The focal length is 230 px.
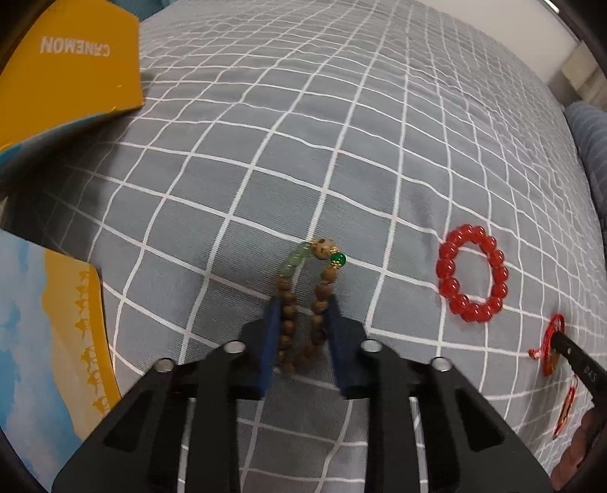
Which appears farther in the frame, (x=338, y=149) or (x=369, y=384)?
(x=338, y=149)

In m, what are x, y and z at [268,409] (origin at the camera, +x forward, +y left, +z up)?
(0.102, 0.018, -0.085)

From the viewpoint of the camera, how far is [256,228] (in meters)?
0.132

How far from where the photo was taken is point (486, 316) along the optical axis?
0.398 ft

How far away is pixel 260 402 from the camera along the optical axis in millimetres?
103

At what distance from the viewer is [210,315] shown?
11.5 centimetres

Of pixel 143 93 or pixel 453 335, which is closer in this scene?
pixel 453 335

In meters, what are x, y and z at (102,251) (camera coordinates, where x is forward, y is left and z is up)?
(0.118, 0.138, -0.002)

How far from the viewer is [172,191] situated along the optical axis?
136 mm

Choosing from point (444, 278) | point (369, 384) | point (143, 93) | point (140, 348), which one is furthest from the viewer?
point (143, 93)

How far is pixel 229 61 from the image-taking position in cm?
20.4

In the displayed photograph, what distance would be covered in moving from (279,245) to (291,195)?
3.3cm

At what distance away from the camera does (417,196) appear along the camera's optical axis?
0.495ft

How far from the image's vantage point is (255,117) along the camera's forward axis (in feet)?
0.538

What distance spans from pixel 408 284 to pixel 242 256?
0.098 meters

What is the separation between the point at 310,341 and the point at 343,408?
0.045m

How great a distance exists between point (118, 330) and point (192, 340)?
0.179 ft
